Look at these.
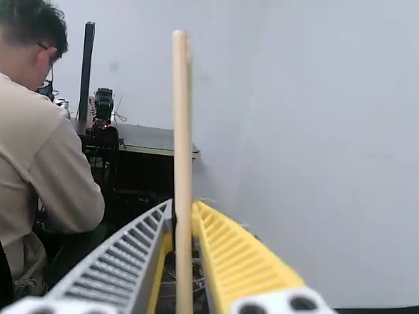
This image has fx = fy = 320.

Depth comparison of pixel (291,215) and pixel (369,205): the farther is pixel (291,215).
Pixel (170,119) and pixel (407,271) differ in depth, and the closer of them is pixel (407,271).
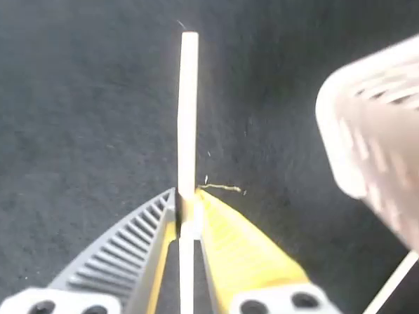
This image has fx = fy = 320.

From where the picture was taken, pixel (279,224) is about 19.5 cm away.
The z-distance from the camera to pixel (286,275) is 8.6 cm.
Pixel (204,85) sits 16.9 cm from the camera.
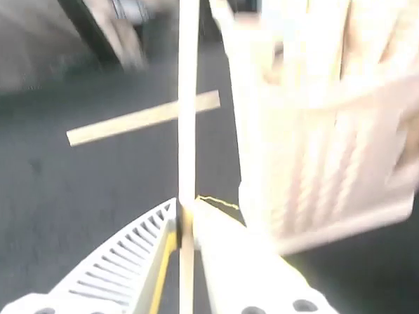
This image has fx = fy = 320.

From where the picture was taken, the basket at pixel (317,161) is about 19.9 cm away.
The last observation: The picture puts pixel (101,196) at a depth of 32.1 cm.
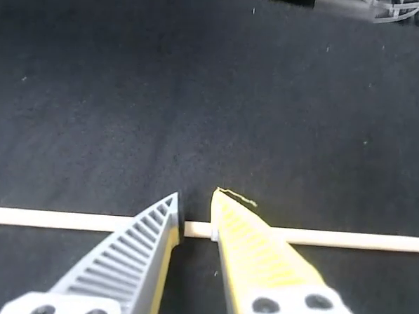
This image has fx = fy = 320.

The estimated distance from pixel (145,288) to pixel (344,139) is 12.9 cm.
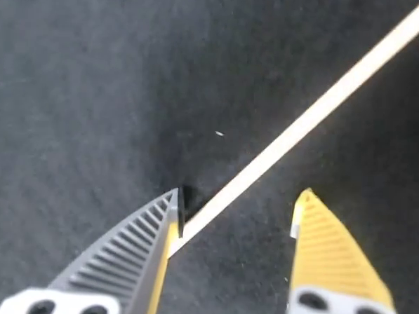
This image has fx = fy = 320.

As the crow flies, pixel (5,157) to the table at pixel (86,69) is 4.6 cm.
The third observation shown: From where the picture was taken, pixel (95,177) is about 33.6 cm away.
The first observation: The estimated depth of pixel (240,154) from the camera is 150.0 cm.
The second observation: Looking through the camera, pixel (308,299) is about 7.7 cm away.
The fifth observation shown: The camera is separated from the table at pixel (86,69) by 10.1 cm.
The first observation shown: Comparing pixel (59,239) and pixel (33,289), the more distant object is pixel (59,239).
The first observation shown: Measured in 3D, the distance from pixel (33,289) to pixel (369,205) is 82.4 cm.
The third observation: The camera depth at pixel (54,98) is 42.7 cm.
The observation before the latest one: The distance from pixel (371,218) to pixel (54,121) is 16.2 cm.
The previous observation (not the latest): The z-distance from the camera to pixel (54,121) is 15.8 cm.
